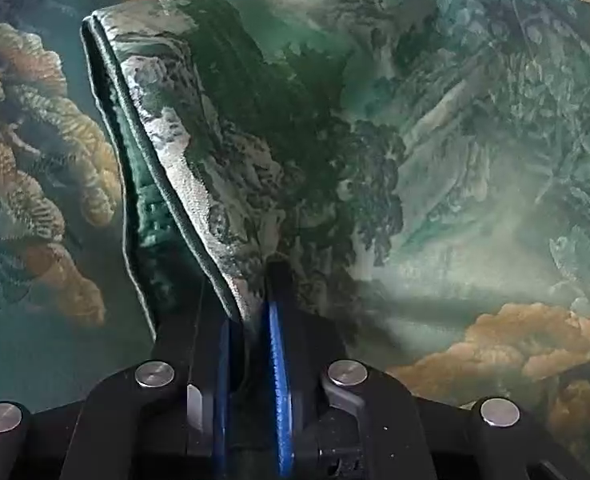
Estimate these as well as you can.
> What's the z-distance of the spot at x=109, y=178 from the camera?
10.9 cm.
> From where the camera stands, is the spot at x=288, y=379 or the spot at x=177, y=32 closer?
The spot at x=288, y=379.
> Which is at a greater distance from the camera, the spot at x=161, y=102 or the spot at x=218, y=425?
The spot at x=161, y=102.
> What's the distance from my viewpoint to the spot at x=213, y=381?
7.8 cm.
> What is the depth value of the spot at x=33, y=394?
8.2 cm.
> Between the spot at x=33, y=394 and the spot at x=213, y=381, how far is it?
3.7 cm.
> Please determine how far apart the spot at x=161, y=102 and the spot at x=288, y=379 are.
5.9 cm.
